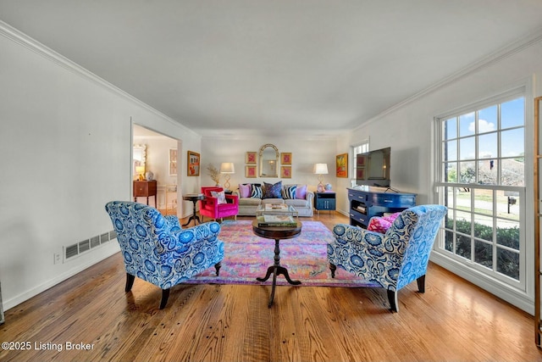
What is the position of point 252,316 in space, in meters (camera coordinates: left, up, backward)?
(0.15, -1.13, -1.64)

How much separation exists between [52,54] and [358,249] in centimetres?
362

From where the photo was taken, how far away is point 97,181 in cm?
264

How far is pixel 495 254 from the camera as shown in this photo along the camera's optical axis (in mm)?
2061

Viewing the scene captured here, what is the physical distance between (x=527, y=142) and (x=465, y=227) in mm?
1116

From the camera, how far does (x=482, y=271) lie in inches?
84.7

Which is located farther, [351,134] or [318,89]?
[351,134]

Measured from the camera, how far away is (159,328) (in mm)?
1520

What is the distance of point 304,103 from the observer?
11.1ft

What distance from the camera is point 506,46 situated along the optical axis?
71.6 inches

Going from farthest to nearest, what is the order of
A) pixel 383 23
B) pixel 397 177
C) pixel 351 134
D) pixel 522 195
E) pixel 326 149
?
pixel 326 149
pixel 351 134
pixel 397 177
pixel 522 195
pixel 383 23

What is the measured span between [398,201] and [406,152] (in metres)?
0.89

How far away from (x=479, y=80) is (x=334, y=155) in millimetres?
4325

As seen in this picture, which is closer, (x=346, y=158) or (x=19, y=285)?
(x=19, y=285)

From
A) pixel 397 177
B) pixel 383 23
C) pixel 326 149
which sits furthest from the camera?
pixel 326 149

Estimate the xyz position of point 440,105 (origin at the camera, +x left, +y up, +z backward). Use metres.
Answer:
(-2.26, 1.00, -2.62)

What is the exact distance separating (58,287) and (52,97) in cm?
199

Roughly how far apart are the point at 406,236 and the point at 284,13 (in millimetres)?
1964

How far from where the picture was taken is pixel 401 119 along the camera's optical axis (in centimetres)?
341

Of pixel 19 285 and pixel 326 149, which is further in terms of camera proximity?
pixel 326 149

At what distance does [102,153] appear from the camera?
2711mm

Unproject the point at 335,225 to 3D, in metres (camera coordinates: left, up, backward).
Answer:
(-0.68, -0.47, -2.07)

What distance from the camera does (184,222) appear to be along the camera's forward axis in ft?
15.8
